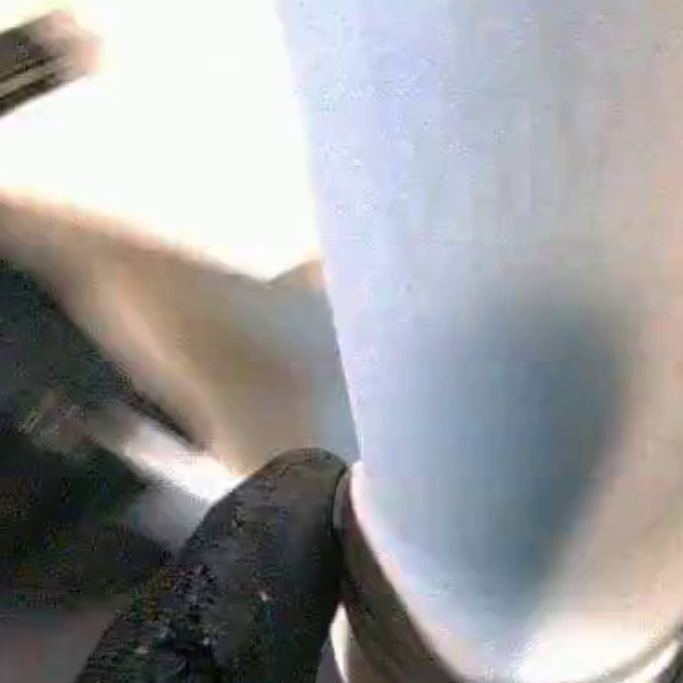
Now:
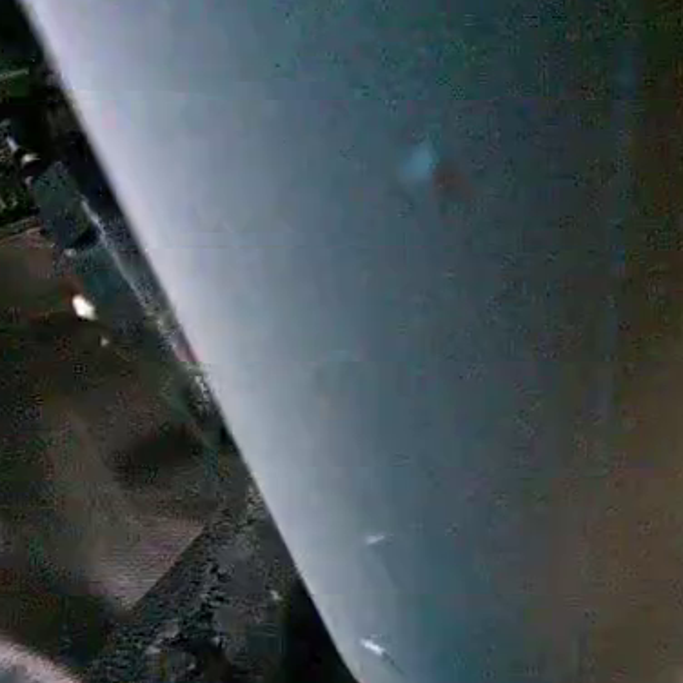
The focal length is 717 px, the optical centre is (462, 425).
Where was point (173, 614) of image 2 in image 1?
on the gripper
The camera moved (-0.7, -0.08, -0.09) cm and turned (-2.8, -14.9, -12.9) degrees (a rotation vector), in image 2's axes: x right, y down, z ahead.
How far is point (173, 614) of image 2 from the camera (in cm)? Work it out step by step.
In image 1: it moves with the camera, so can't triangulate
Depth ≈ 6.9 cm
